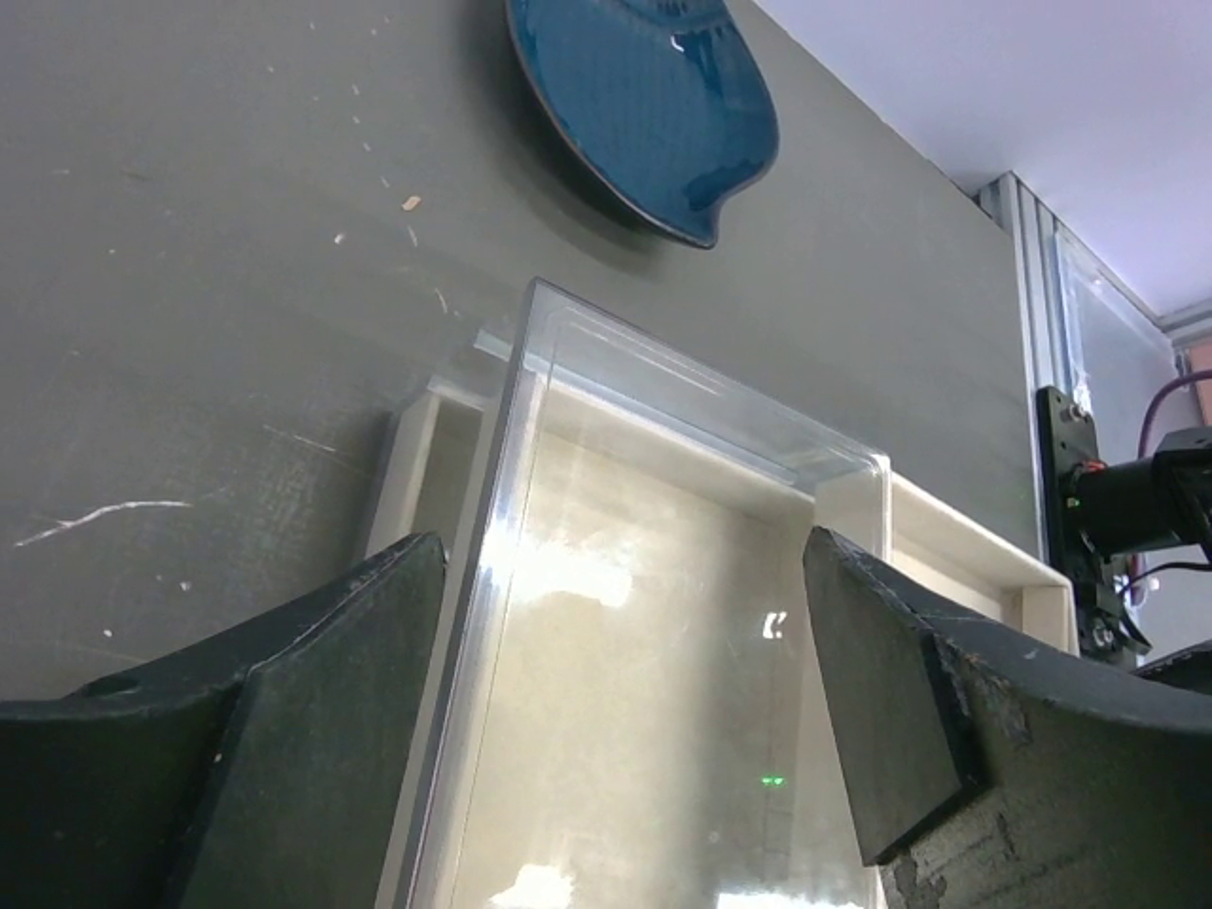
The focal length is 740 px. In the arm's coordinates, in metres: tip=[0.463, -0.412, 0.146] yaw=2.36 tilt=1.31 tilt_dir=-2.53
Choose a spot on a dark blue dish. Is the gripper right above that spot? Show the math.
Dark blue dish: at (650, 86)
Going straight down, the gripper lands at: (424, 630)
Error right in the image ~ 0.082 m
Error up in the image ~ 0.275 m
Image right, in the arm's axes = (cos(yaw), sin(yaw)) = (cos(2.36), sin(2.36)) = (-0.710, 0.704)
Image up, in the arm's axes = (-sin(yaw), cos(yaw)) = (-0.704, -0.710)
Move = error right * image right + error up * image up = 0.082 * (-0.710, 0.704) + 0.275 * (-0.704, -0.710) = (-0.252, -0.138) m
New position = tip + move = (0.463, -0.412) + (-0.252, -0.138) = (0.211, -0.550) m
Distance to move = sqrt((-0.252)**2 + (-0.138)**2) = 0.287 m
Lined up (within 0.02 m)? 0.287 >= 0.02, so no
